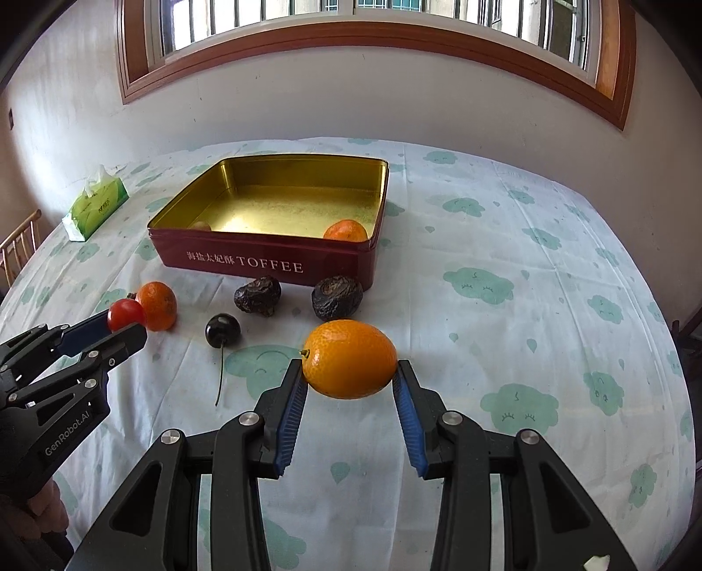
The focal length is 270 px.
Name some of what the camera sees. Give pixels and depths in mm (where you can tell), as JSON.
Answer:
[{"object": "table", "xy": [549, 281], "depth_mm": 239}, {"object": "orange kumquat", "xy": [350, 365], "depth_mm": 101}, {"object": "wooden chair", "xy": [18, 246]}]

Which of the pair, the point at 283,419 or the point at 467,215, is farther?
the point at 467,215

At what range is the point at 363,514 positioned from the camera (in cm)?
11.8

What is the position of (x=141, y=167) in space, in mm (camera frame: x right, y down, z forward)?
(-566, -356, 502)

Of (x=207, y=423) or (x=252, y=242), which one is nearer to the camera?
(x=207, y=423)

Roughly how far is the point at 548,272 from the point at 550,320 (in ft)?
0.246

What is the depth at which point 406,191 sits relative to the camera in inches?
13.54

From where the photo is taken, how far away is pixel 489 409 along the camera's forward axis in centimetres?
15.8

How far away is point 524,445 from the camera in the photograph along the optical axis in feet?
0.193

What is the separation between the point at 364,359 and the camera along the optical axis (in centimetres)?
10.3

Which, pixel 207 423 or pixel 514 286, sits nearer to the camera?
pixel 207 423

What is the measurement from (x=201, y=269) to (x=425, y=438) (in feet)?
0.820

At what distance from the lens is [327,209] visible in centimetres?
30.8

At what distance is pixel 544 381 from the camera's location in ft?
0.551

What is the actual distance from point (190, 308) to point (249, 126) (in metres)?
0.615

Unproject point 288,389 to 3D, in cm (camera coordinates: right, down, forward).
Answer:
(-2.2, 3.3, 9.2)

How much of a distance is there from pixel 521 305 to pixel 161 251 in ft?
1.191

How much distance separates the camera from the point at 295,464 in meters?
0.138
